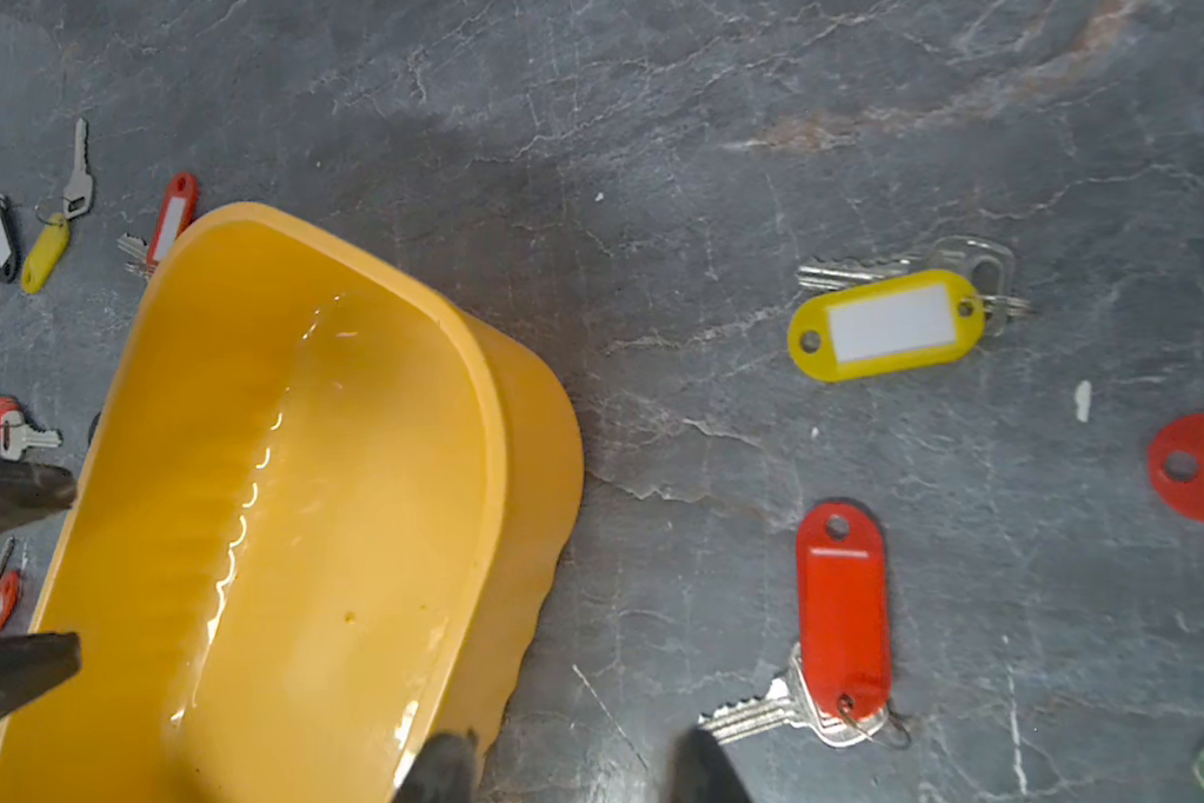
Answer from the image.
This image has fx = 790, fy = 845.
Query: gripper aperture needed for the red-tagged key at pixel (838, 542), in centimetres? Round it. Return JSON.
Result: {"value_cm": 2}
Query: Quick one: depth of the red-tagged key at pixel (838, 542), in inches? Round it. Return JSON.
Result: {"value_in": 8}
